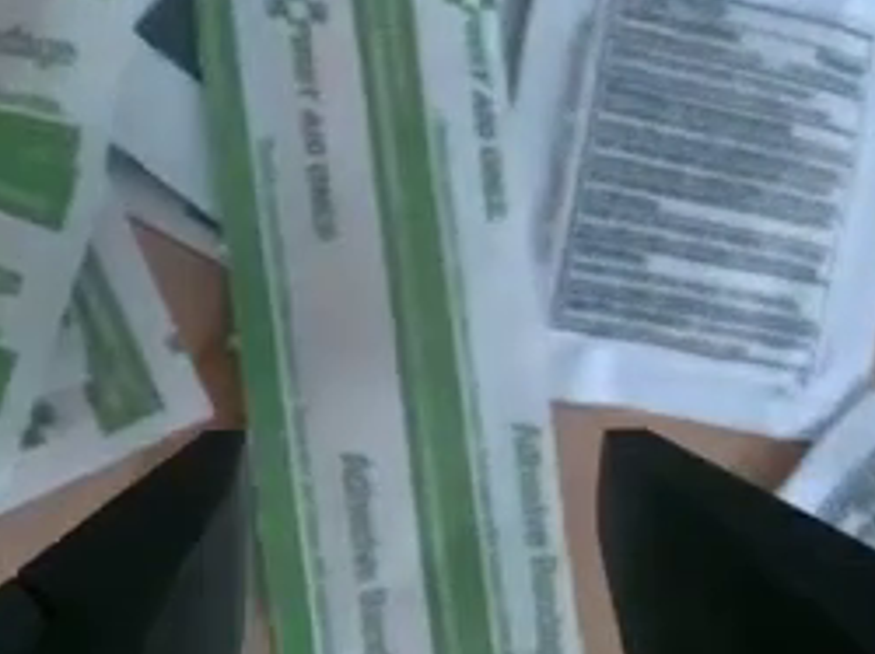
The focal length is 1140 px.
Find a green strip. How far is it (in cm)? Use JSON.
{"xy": [411, 330], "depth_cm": 12.6}
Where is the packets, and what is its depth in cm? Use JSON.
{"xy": [68, 173], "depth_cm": 11.5}
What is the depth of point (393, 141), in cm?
12.6
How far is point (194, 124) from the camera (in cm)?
12.1
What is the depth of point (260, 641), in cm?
12.2
